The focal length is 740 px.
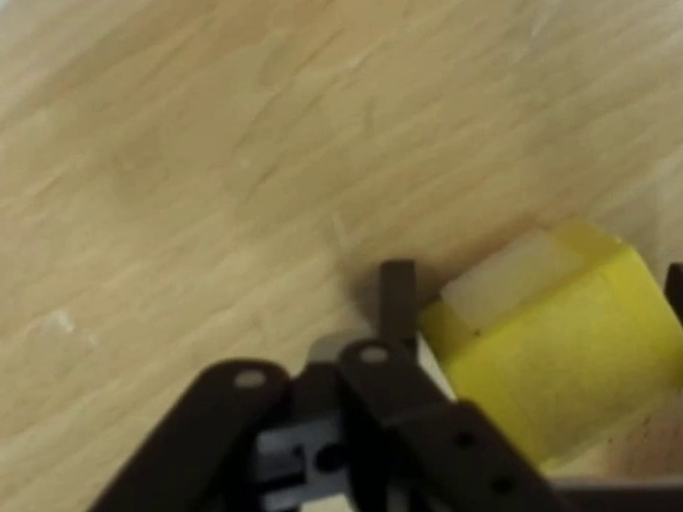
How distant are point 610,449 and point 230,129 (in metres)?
0.12

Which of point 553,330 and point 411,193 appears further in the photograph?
point 411,193

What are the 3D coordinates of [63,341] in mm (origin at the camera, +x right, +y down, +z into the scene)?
(-54, 17, 153)

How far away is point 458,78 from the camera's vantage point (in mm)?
145

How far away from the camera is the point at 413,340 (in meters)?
0.13

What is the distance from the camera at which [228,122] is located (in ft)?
0.47

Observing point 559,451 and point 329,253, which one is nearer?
point 559,451

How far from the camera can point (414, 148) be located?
0.15 meters

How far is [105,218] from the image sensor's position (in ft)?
0.48

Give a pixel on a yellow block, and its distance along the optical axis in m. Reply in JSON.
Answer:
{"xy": [578, 352], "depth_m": 0.129}

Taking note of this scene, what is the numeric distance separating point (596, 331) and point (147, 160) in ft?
0.29

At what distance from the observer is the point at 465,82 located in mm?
145

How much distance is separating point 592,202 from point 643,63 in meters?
0.03

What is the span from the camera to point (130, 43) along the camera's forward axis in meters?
0.14

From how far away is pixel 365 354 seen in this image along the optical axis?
0.12 metres

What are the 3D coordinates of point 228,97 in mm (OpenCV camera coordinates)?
(-20, -29, 141)
